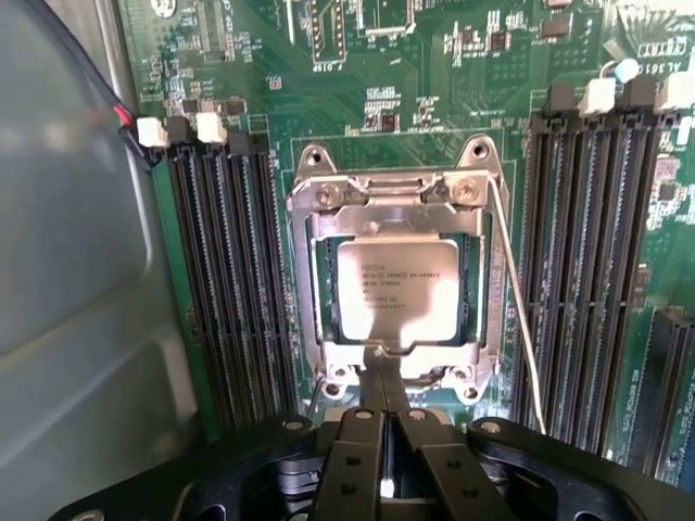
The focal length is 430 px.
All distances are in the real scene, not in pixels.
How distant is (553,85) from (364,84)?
0.06m

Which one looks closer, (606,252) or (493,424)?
(493,424)

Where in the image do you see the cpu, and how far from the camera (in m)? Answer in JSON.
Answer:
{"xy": [396, 291], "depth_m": 0.154}

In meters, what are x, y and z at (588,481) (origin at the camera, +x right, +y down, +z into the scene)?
(0.046, 0.041, 0.081)

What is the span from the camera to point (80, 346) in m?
0.13

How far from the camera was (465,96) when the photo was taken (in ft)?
0.45

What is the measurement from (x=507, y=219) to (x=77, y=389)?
148 mm

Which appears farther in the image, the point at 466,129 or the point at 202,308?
the point at 202,308

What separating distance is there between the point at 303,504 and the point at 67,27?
14.9 cm

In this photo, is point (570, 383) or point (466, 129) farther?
point (570, 383)

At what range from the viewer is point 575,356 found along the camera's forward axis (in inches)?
6.18

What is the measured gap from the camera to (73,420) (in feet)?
0.42

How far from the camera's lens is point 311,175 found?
150 mm

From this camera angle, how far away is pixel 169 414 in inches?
7.12

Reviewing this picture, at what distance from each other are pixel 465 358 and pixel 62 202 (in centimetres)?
14.2

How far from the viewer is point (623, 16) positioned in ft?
0.41

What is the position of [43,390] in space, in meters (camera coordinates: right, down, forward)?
(-0.084, 0.034, 0.117)

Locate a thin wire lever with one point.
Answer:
[525, 322]

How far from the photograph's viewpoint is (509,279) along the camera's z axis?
15.2 centimetres
